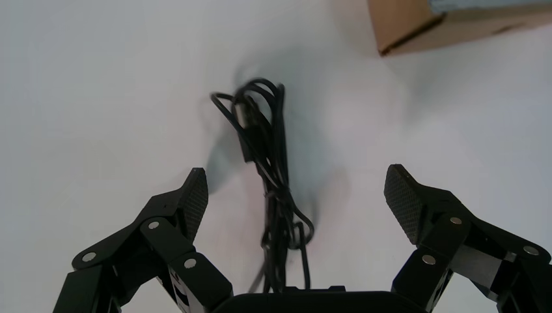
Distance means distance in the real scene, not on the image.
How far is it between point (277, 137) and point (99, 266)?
101mm

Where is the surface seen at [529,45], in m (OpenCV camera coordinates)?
(0.211, -0.096, 0.236)

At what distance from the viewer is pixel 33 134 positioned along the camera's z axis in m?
0.139

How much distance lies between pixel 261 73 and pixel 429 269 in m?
0.135

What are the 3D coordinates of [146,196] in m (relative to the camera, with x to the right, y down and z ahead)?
(-0.071, 0.020, 0.153)

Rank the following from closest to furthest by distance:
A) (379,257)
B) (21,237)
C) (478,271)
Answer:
(478,271) < (21,237) < (379,257)

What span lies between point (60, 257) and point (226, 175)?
0.092 m

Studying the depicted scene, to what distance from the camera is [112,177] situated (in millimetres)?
149

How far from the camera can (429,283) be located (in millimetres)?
73

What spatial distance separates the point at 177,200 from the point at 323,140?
0.101 m

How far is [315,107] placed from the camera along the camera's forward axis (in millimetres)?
181

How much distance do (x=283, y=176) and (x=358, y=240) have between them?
75mm

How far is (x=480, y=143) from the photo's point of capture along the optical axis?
220 mm

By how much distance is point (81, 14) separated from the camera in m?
0.145

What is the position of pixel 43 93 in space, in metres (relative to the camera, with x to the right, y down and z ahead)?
(-0.117, -0.033, 0.140)

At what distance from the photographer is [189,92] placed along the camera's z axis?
160 mm

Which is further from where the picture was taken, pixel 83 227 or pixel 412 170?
pixel 412 170

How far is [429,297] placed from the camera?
0.225 feet

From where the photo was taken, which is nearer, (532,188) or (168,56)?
(168,56)

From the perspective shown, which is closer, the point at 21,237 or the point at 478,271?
the point at 478,271

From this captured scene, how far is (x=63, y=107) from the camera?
0.143 m

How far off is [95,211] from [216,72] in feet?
0.325

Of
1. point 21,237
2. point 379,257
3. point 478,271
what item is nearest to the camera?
point 478,271
